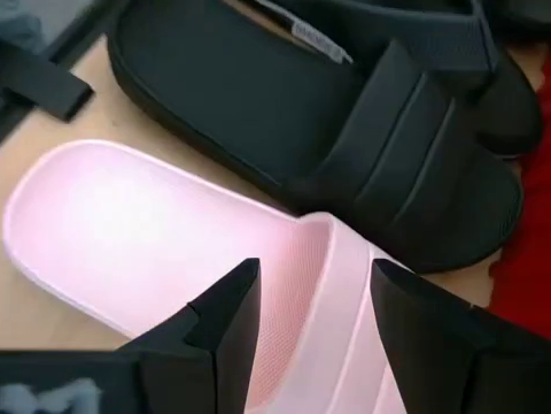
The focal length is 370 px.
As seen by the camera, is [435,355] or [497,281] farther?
[497,281]

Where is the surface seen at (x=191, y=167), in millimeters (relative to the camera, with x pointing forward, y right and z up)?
(216, -49, 23)

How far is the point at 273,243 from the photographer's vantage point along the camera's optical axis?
0.195 metres

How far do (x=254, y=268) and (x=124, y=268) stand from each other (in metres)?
0.115

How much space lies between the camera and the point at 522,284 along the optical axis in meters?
0.218

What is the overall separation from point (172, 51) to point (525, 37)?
10.82 inches

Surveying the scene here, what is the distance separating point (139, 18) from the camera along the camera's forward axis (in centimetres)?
21.1

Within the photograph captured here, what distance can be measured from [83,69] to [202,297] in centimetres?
19.7

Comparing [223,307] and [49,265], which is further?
[49,265]

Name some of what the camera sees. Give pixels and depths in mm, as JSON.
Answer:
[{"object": "pale pink foam slide", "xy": [175, 259], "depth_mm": 192}]

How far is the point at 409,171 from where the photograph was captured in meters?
0.189

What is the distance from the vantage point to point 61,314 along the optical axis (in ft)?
0.592

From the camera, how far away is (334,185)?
0.587 feet

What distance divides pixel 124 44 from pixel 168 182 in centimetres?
8.2

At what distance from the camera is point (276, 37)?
0.755 ft

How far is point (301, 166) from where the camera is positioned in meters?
0.204

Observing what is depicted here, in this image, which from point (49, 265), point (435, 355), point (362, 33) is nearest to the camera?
point (435, 355)

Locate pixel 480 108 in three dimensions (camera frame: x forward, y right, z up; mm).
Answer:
(250, 139, 67)
